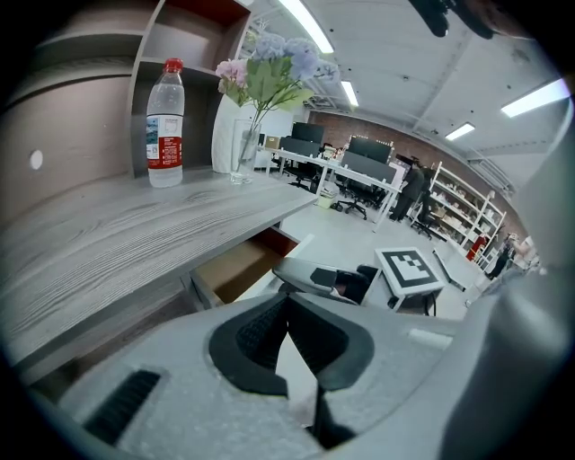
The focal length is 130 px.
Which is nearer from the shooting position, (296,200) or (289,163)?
(296,200)

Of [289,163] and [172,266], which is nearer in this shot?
[172,266]

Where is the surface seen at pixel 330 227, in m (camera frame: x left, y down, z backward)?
(-0.582, 0.023, -1.807)

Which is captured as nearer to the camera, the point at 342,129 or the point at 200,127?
the point at 200,127

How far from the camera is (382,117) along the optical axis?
10.048 feet

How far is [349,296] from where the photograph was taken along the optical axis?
0.124 meters

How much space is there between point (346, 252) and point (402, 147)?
4.388 meters

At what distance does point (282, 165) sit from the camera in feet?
9.751

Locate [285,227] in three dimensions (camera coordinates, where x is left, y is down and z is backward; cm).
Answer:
(3.1, 1.9, -155.3)

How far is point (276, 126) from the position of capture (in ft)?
11.871

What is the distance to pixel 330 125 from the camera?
4.039m

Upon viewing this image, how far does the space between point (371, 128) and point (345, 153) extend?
323.3cm

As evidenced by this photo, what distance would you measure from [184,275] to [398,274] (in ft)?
0.765

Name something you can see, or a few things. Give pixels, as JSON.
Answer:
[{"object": "bottle", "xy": [164, 112]}]

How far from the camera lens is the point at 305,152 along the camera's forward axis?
2.154 m

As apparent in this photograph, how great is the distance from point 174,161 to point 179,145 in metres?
0.028

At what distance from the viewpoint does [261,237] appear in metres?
0.311

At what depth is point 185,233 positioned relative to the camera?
11.6cm
